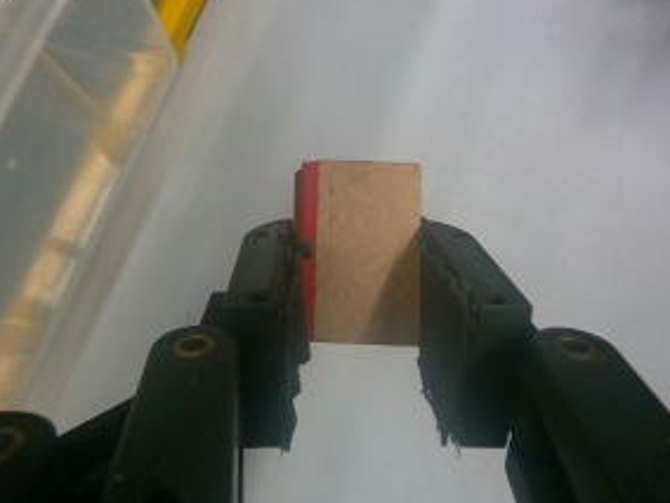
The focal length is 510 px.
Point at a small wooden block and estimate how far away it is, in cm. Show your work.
Position in the image: (364, 194)
Opposite edges: (359, 161), (359, 341)
Apparent size = 341 - 161 = 180 px
True size ≈ 3.0 cm
Distance = focal length · true size / apparent size = 510 · 3.0 / 180 = 8.5 cm
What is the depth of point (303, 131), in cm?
27.6
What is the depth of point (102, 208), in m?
0.275
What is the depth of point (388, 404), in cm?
24.0
